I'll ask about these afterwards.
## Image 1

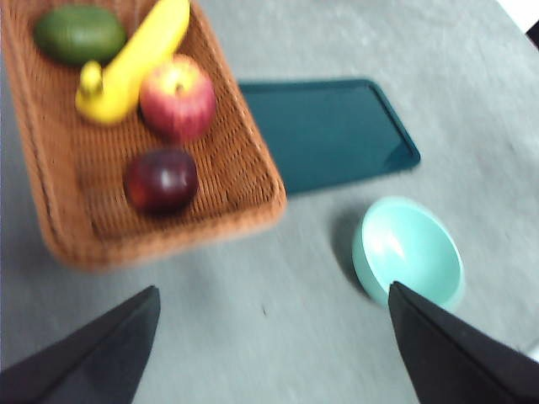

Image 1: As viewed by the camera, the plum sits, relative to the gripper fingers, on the left.
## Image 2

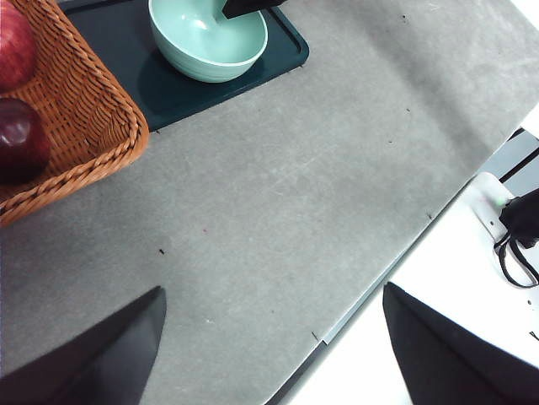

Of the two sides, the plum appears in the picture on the left.
